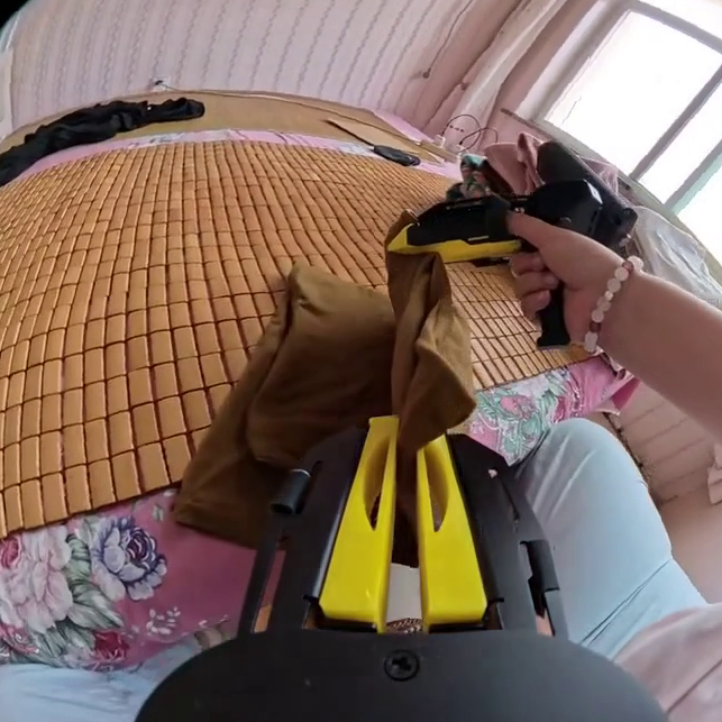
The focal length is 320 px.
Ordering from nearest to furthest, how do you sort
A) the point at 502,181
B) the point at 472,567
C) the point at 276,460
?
the point at 472,567 < the point at 276,460 < the point at 502,181

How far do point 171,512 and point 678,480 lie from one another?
7.644 ft

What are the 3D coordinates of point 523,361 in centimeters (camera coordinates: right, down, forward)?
(31.5, -0.8, 56.4)

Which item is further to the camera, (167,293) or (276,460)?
(167,293)

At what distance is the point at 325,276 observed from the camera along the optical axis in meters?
0.49

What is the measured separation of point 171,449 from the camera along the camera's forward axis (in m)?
0.28

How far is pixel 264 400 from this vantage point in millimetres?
330

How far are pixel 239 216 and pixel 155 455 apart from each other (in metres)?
0.49

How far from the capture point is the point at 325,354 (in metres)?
0.38

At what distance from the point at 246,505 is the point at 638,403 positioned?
6.785 feet

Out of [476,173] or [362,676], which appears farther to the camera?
[476,173]

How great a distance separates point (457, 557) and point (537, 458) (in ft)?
1.55

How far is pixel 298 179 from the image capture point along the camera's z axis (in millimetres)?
765

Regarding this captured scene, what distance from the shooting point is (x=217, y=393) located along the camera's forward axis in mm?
341

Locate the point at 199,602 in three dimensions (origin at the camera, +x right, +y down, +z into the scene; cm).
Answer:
(-16.1, 20.9, 21.7)

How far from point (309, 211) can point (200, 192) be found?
0.25m

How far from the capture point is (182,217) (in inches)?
21.26

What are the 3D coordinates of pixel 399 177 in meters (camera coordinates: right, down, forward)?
(0.109, -0.637, 1.009)

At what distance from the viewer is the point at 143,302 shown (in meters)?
0.38

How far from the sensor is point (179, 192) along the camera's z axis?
1.942 feet

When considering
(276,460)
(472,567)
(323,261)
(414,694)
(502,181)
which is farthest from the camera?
(502,181)

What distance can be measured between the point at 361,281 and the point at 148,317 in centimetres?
33.6

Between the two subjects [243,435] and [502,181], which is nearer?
[243,435]
